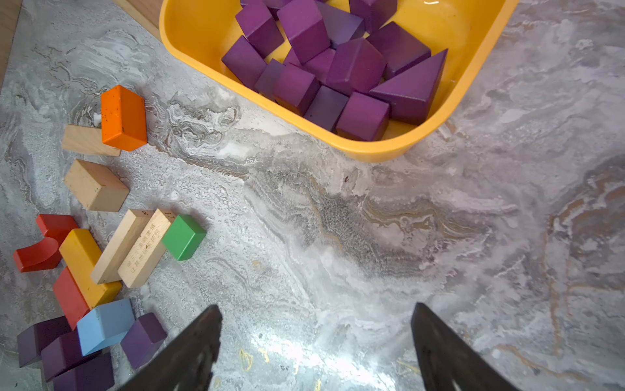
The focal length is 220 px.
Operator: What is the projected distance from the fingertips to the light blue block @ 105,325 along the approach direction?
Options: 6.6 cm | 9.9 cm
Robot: 6.6 cm
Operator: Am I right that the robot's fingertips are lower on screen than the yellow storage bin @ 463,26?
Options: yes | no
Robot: yes
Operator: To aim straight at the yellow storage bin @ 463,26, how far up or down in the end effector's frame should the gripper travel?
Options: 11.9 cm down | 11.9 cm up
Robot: 11.9 cm up
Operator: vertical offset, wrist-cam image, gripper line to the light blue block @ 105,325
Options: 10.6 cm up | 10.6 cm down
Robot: 10.6 cm down
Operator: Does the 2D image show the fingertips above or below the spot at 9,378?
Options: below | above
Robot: above
